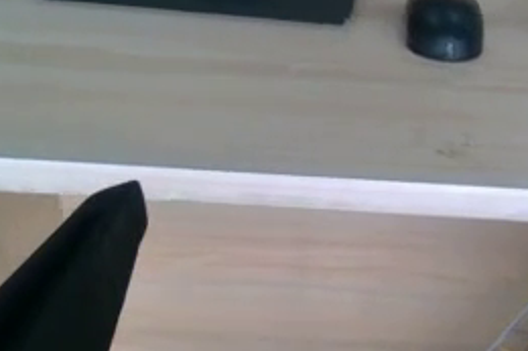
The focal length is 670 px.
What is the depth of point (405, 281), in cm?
95.0
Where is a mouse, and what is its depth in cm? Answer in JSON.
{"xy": [443, 13], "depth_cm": 43.6}
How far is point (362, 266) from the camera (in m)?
0.932
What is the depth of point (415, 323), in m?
1.004
